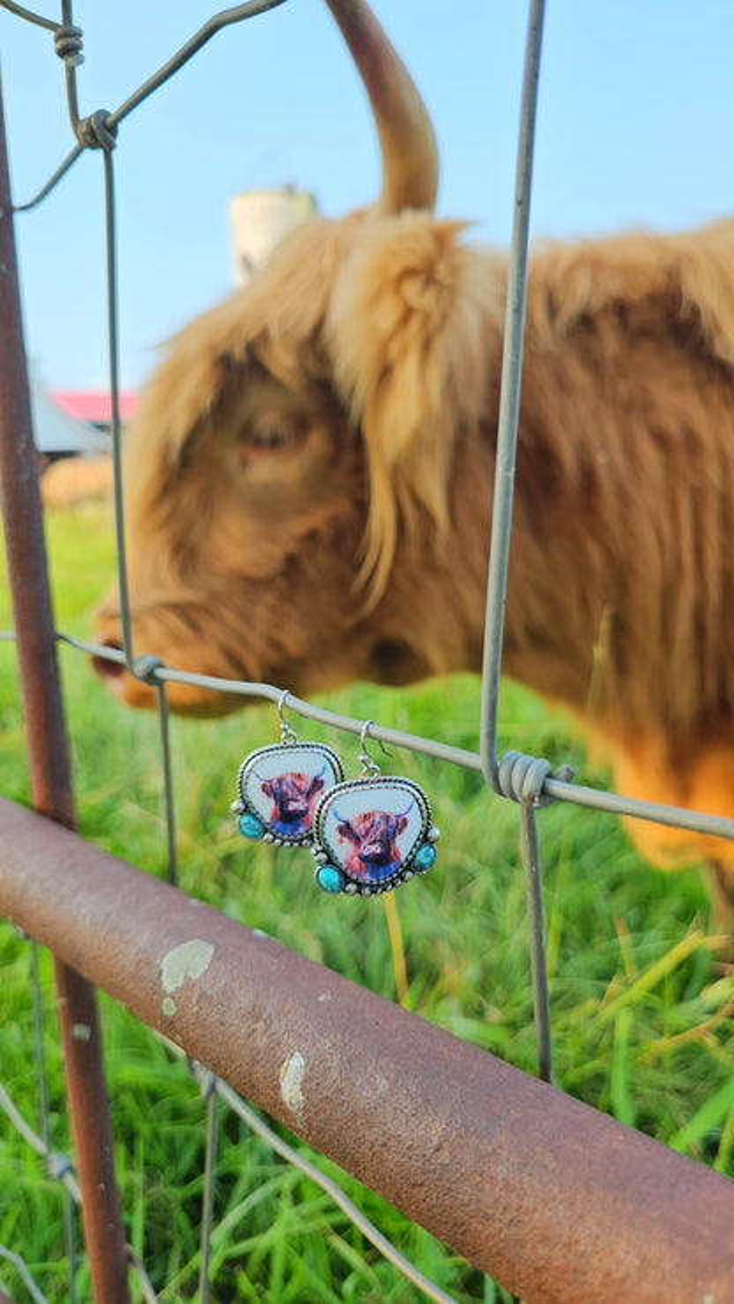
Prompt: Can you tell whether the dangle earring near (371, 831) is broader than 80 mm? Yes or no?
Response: No.

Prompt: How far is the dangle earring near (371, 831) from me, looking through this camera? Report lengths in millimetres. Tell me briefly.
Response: 327 mm.

